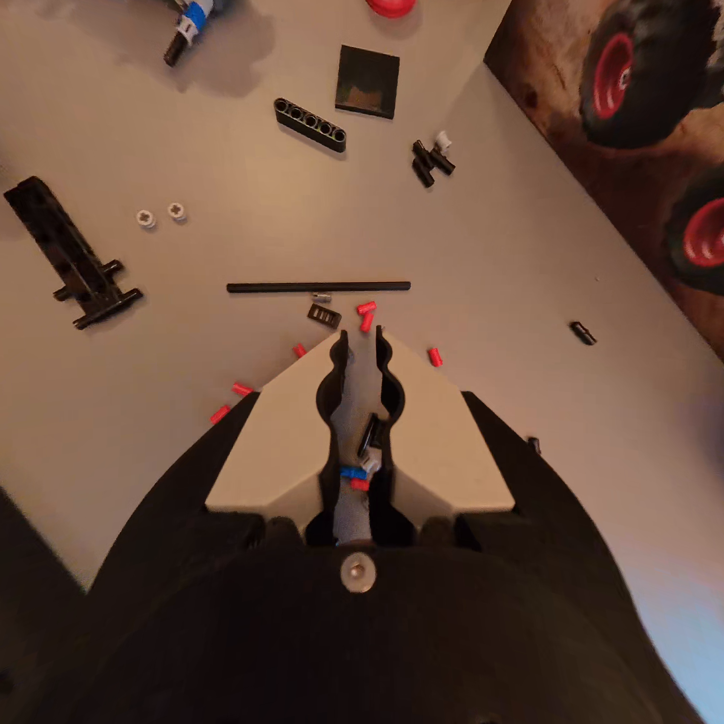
Q: Can you measure the long black axle at (318, 287) to point (68, 69)?
(A) 9.8 cm (B) 43.5 cm (C) 26.5 cm (D) 16.1 cm
A: D
Q: Checking: how far is the long black axle at (318, 287) from my camera right now?
(A) 15.9 cm (B) 7.3 cm (C) 34.3 cm
A: A
Q: Estimate the distance between the camera and point (495, 447).
(A) 7.6 cm (B) 2.5 cm (C) 4.4 cm (D) 13.3 cm
A: A
Q: I'd like the distance from the camera to point (68, 69).
(A) 3.1 cm (B) 8.9 cm (C) 14.9 cm (D) 5.3 cm
A: C
